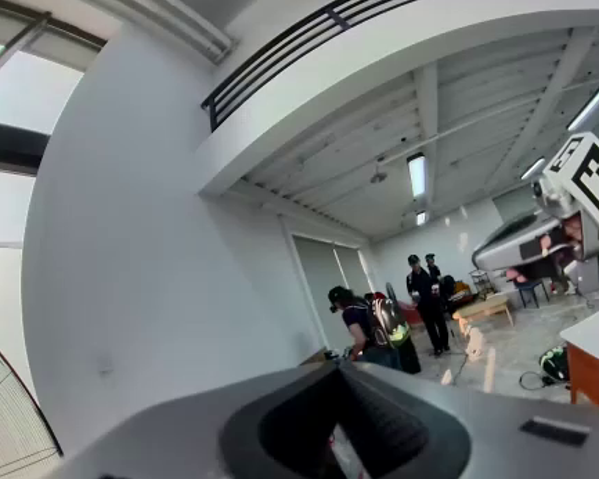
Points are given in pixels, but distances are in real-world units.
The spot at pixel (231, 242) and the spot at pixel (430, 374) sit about two hundred eighty-nine centimetres from each other.
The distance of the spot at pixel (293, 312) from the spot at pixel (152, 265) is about one hundred thirty-six centimetres.
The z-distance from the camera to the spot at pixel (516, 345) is one hundred fifty-eight centimetres.
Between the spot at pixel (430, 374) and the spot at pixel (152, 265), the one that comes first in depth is the spot at pixel (152, 265).
